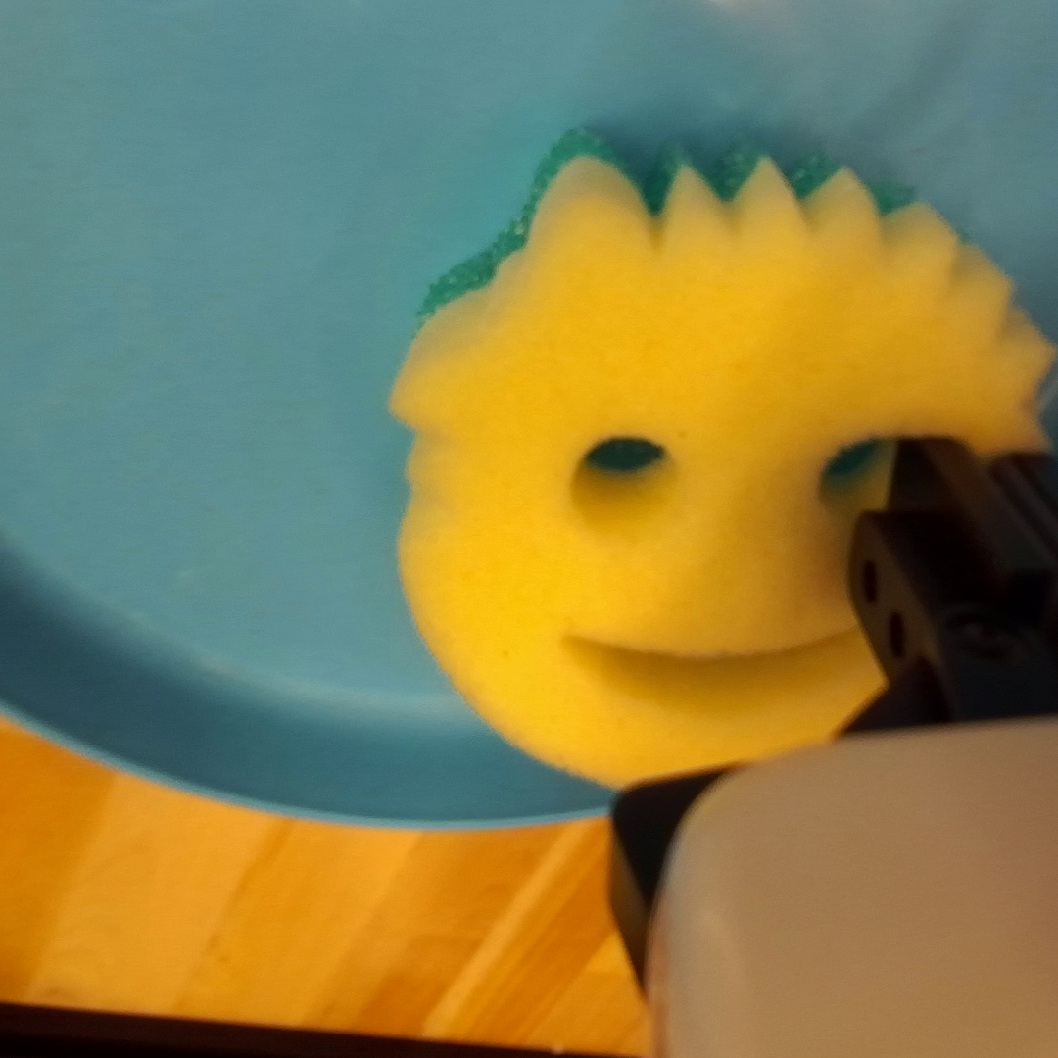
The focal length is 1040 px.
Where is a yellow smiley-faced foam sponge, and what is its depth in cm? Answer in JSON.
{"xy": [692, 336], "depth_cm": 13.6}
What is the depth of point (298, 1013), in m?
0.286
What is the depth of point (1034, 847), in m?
0.070
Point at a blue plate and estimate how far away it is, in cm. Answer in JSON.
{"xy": [38, 236], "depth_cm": 15.2}
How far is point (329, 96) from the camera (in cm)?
15.0
